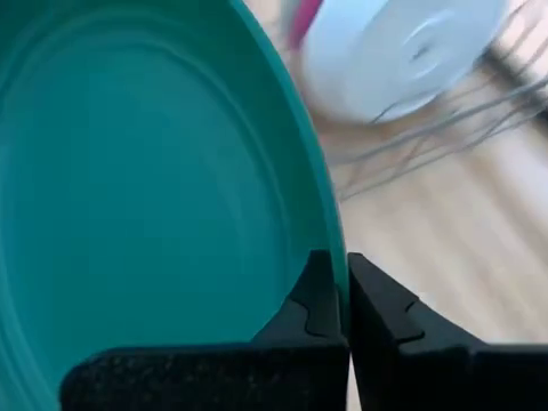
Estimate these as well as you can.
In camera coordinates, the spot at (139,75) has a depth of 16cm.
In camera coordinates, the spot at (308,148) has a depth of 10cm.
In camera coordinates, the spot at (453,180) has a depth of 41cm.
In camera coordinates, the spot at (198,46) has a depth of 13cm.
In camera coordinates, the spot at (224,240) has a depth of 16cm.
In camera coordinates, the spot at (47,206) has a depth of 21cm.
